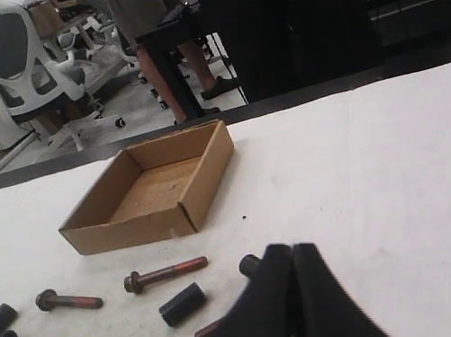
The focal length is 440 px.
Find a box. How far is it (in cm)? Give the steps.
Position in the image: (126, 232)
Endpoints: (67, 217), (225, 171)
Size in pixels = sqrt((225 - 67)^2 + (217 - 171)^2) = 165 px
True size: about 17.6 cm
Distance = focal length * true size / size in pixels = 440 * 17.6 / 165 = 46.9 cm
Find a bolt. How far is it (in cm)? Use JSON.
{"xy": [166, 273], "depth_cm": 38.7}
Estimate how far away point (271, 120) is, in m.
0.560
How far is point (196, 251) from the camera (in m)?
0.404
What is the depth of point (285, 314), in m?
0.085
